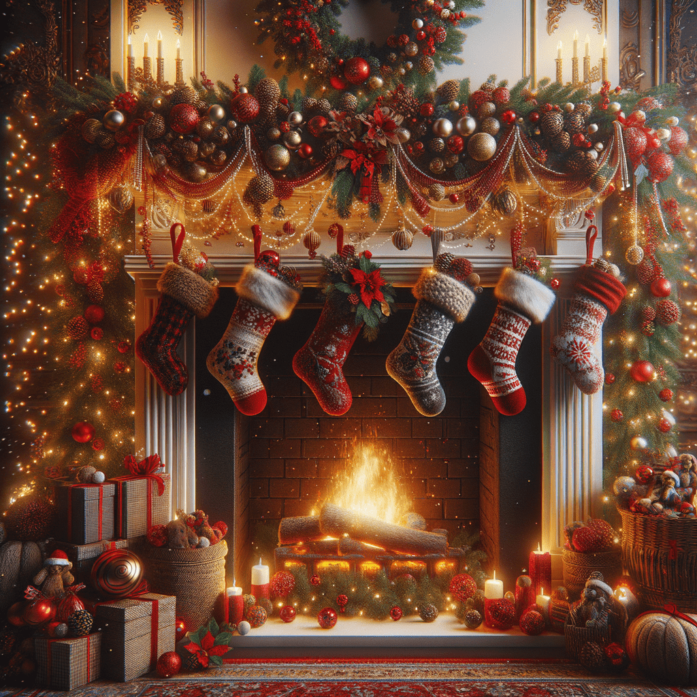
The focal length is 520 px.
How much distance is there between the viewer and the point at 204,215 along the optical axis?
105 inches

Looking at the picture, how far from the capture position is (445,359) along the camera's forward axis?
300 centimetres

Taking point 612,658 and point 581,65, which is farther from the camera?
point 581,65

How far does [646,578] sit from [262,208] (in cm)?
248

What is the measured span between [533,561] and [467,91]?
7.49 ft

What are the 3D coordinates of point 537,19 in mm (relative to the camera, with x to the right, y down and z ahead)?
(1009, -1758, 2771)

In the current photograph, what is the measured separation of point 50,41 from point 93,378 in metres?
1.82

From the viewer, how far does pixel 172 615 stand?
2.21 meters

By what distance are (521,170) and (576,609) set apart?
78.8 inches

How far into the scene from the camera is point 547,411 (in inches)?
106

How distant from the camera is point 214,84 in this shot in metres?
2.73

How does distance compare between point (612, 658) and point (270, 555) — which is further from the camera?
point (270, 555)

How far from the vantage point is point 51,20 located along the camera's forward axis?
2758 mm

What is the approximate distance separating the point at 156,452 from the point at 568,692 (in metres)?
2.10

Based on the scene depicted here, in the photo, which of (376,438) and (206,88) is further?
(376,438)

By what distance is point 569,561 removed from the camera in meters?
2.48

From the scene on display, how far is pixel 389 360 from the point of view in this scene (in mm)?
2574

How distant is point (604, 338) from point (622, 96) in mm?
1156

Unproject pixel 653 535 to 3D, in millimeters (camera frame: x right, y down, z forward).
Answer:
(1337, 820, 2277)

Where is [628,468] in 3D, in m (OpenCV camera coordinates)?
(1.43, 0.61, 2.64)

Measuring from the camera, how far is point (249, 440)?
3092 mm
